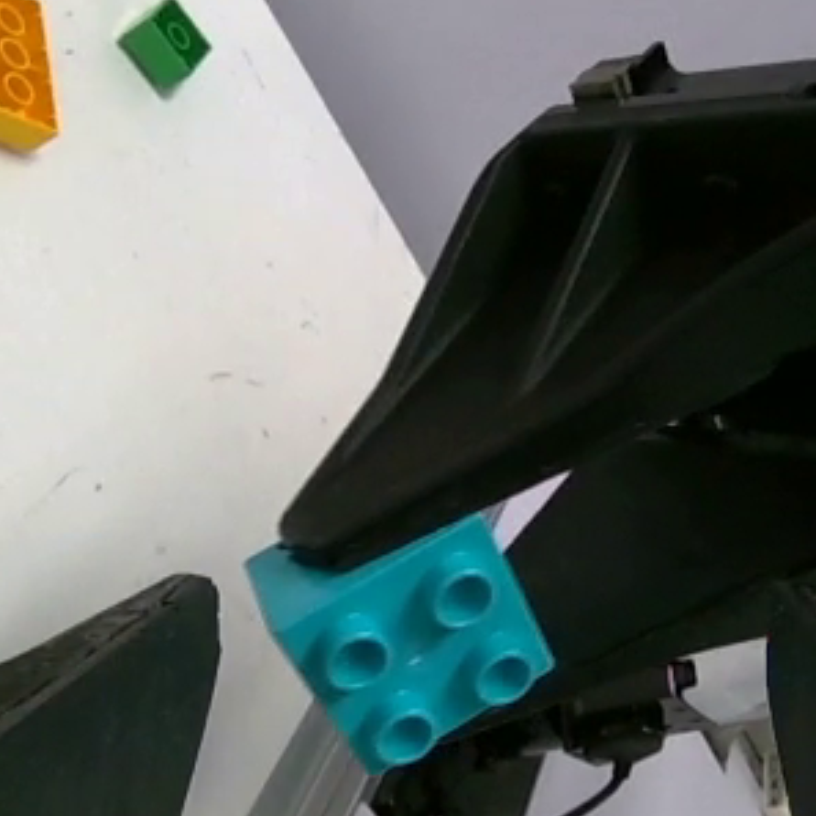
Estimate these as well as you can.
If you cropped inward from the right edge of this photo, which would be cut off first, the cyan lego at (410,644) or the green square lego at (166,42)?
the cyan lego
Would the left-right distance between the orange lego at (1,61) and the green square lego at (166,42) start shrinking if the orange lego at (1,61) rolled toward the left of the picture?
no
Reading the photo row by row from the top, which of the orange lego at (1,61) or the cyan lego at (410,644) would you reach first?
the orange lego
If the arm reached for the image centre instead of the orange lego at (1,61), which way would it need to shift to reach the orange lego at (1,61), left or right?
left
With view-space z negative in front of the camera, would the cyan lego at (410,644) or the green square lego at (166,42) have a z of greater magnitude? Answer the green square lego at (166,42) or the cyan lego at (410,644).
the green square lego
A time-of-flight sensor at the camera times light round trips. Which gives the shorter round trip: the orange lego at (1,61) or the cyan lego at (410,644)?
the cyan lego
